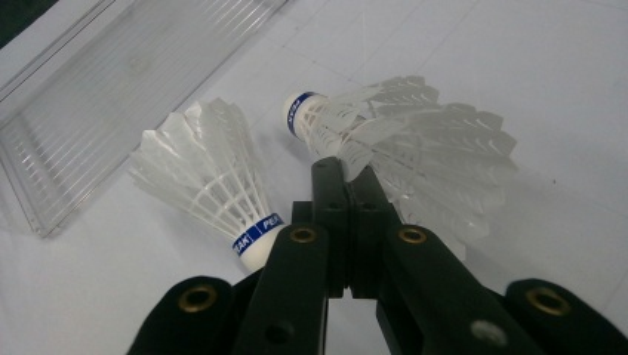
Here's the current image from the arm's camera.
Prompt: please estimate depth for the spot at (568, 218)
Answer in cm. A rough figure will do.
Response: about 13 centimeters

Prompt: At what distance from the camera does the spot at (411, 284) appear, in cm? A rough figure will do.
Response: about 6 centimeters

Prompt: Checking: how far is the spot at (91, 101) from my camera right now, in cm? A rough figure will do.
Response: about 25 centimeters

Prompt: In this picture, how far from the camera is the spot at (68, 22), in cm? A rough figure will do.
Response: about 33 centimeters

Prompt: Give me the depth of the spot at (430, 59). Answer in cm. A rough figure will do.
Response: about 18 centimeters

Prompt: Please tell me the depth of the spot at (576, 172) as seen from the camera. Answer in cm. A rough figure will do.
Response: about 14 centimeters

Prompt: The spot at (568, 218) from the spot at (605, 148), distance, in cm? A rough figure will do.
Response: about 4 centimeters

Prompt: What's the range from the camera to the spot at (605, 148), in cm? A rough figure will do.
Response: about 14 centimeters

